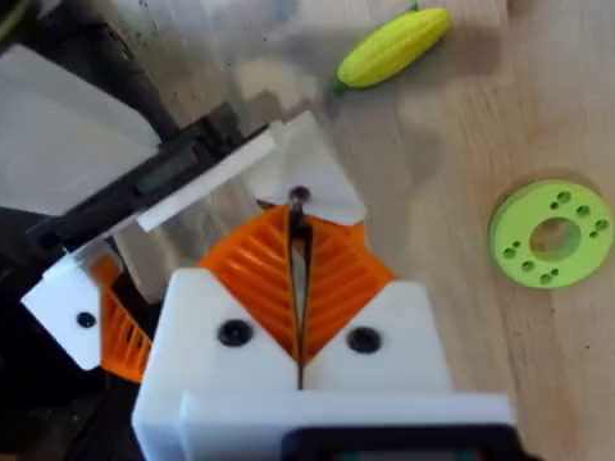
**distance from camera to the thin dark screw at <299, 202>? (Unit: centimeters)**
I'd estimate 20.3 cm.

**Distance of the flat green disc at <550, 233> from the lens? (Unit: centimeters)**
That's 38.9 cm.

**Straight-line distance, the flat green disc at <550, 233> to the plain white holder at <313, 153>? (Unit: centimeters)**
Around 26.9 cm, point to point.

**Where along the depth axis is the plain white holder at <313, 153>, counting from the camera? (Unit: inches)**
It's roughly 8.1 in from the lens.

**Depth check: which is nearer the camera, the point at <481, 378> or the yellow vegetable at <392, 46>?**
The yellow vegetable at <392, 46> is nearer.

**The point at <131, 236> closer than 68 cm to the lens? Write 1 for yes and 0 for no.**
1

